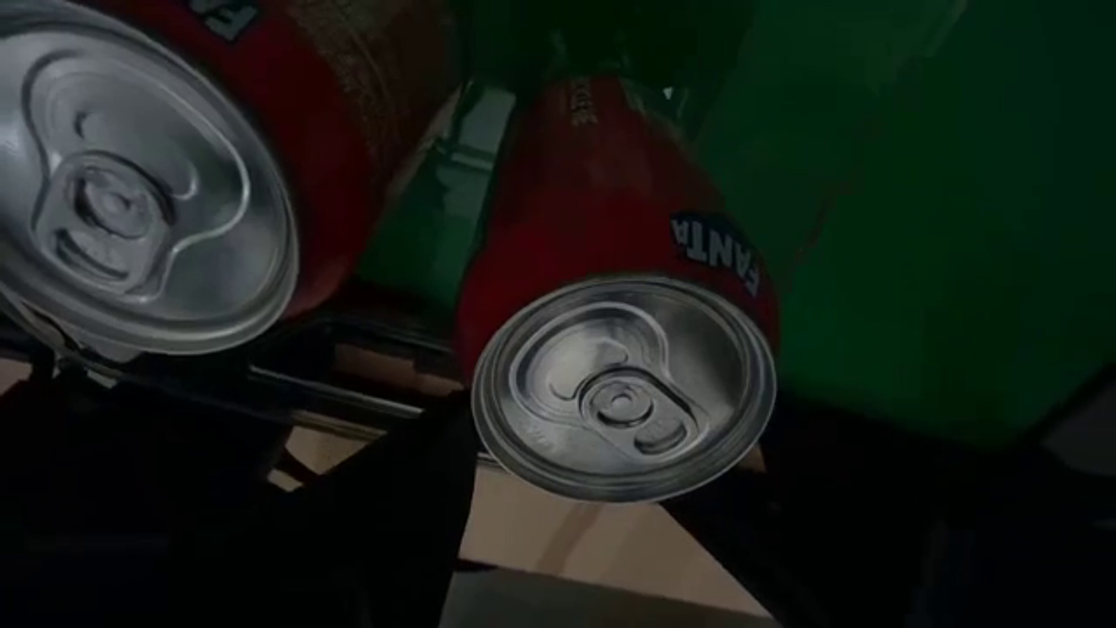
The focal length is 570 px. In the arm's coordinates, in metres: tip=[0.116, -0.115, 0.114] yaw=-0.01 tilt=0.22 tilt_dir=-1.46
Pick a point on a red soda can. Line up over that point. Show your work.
Red soda can: pixel (618, 307)
Where the gripper would land: (614, 417)
Offset right in the picture ≈ -0.001 m
Offset up in the picture ≈ 0.029 m
Picture right, in the arm's axes = (cos(yaw), sin(yaw)) = (cos(-0.01), sin(-0.01)) = (1.000, -0.010)
Picture up, in the arm's axes = (-sin(yaw), cos(yaw)) = (0.010, 1.000)
Move = offset right × picture right + offset up × picture up = -0.001 × (1.000, -0.010) + 0.029 × (0.010, 1.000) = (-0.001, 0.029) m
New position = tip + move = (0.116, -0.115) + (-0.001, 0.029) = (0.115, -0.086) m
Distance to move = √((-0.001)² + 0.029²) = 0.029 m
Already lined up (within 0.02 m)? 0.029 ≥ 0.02, so no
